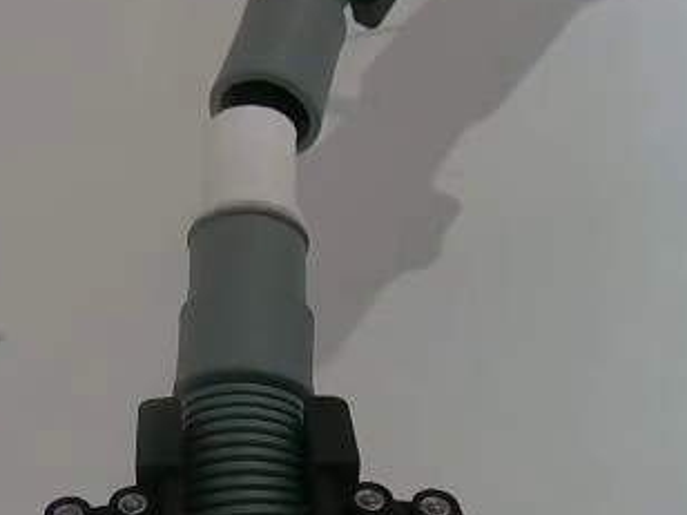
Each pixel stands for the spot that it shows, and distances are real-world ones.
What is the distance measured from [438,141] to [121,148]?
0.130m

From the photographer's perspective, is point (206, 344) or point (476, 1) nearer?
point (206, 344)

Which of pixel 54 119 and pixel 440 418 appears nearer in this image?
pixel 440 418

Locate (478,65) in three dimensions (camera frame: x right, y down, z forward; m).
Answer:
(0.053, -0.077, 0.374)

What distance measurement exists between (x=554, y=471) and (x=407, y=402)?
0.047 metres

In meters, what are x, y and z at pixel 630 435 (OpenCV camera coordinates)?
(0.083, 0.052, 0.267)

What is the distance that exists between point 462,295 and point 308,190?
74 millimetres

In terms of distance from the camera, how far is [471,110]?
1.176 ft

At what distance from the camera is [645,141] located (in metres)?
0.340

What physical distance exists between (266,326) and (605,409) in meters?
0.148

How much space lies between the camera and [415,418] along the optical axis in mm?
274

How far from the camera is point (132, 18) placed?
424 mm

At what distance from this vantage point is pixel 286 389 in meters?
0.156

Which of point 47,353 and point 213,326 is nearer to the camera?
point 213,326

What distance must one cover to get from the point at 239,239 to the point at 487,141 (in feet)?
0.644

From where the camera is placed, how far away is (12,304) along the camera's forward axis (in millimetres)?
316

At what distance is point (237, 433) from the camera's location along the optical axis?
0.488 ft

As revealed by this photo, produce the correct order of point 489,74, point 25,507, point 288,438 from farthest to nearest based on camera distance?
point 489,74 → point 25,507 → point 288,438

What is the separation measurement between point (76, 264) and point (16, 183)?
2.31 inches

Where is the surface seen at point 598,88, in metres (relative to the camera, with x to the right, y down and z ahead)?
(0.096, -0.064, 0.360)

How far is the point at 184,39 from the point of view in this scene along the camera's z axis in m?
0.408

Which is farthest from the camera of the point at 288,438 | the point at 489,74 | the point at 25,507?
the point at 489,74

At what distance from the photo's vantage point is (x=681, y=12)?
0.382 meters
